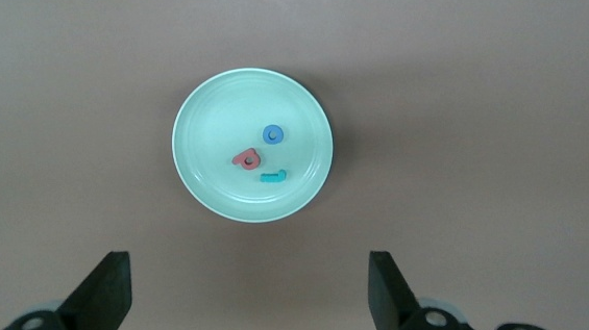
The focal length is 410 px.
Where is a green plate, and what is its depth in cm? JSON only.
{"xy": [223, 119], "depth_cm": 51.4}
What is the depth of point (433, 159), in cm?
51.1
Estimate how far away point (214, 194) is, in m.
0.528
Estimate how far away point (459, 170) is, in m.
0.512
